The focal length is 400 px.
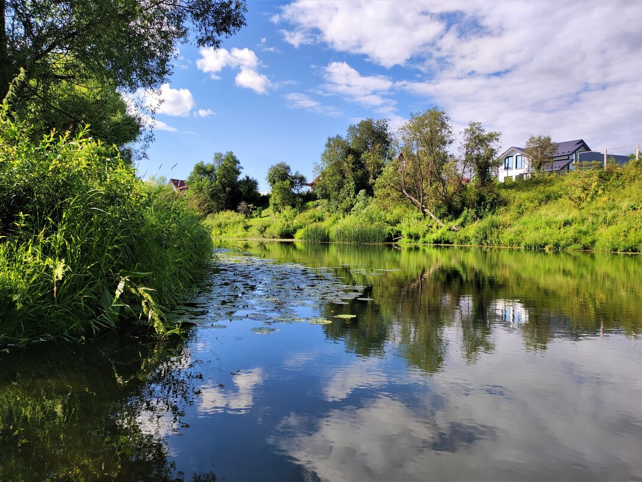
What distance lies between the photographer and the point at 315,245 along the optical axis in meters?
29.5

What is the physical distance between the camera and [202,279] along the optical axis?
29.7 ft

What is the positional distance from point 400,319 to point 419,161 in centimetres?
3001

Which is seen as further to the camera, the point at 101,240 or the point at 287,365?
the point at 101,240

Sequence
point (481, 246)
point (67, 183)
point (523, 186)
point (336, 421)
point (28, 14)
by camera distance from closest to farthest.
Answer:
point (336, 421), point (67, 183), point (28, 14), point (481, 246), point (523, 186)

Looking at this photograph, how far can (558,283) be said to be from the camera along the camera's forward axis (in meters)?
9.00

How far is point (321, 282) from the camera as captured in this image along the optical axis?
29.4 feet

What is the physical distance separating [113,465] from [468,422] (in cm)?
203

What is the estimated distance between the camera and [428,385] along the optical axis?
3.08 meters

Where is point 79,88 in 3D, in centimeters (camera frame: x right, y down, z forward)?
(-816, -515, 1348)

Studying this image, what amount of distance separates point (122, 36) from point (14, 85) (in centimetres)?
364

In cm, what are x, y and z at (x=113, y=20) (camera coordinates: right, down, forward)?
(-458, -488, 884)

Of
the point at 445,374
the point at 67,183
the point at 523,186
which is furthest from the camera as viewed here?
the point at 523,186

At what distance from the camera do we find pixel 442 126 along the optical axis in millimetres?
32163

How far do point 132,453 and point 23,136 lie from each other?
4249mm

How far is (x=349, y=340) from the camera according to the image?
4.35 m

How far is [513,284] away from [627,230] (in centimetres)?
1630

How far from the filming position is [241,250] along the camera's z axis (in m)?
20.9

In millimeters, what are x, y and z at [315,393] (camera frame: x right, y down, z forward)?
(-42, 1117, 2934)

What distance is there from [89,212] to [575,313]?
6549 mm

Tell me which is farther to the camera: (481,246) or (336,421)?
(481,246)

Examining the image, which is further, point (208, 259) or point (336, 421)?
point (208, 259)

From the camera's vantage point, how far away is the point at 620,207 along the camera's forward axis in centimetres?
2275
